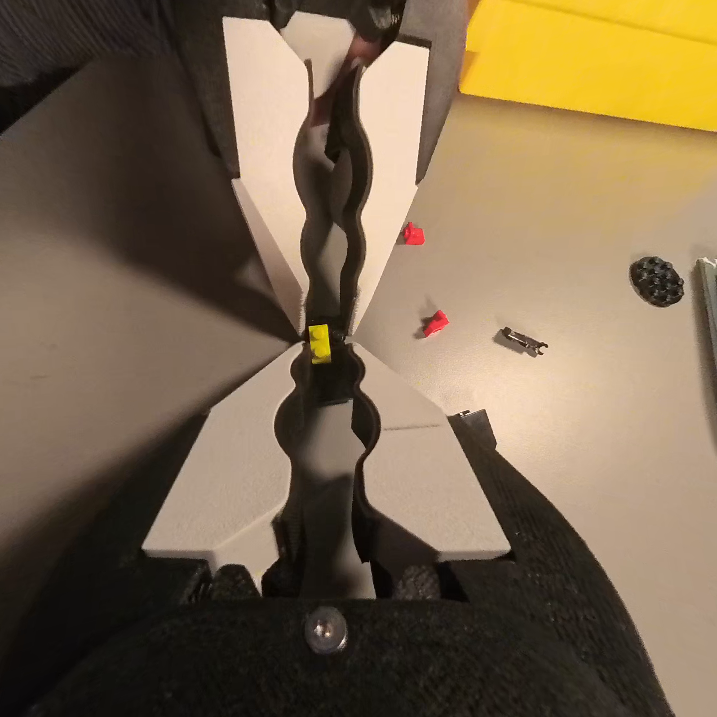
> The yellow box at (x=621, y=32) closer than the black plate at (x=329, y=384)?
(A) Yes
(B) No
(B)
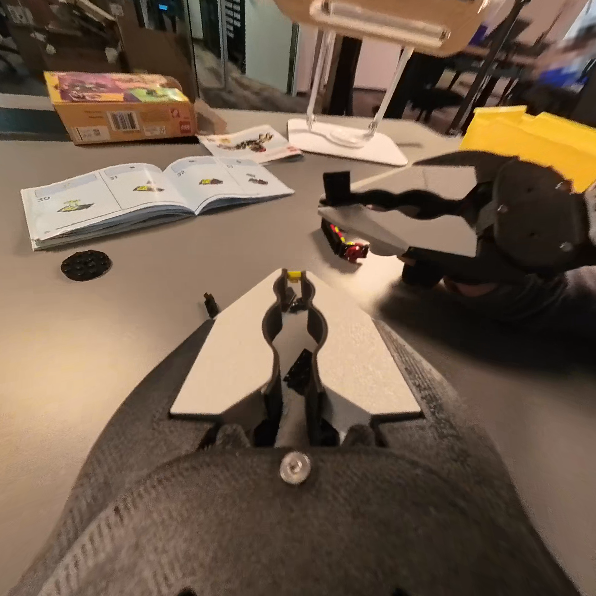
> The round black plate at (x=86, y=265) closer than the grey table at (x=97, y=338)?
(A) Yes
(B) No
(B)
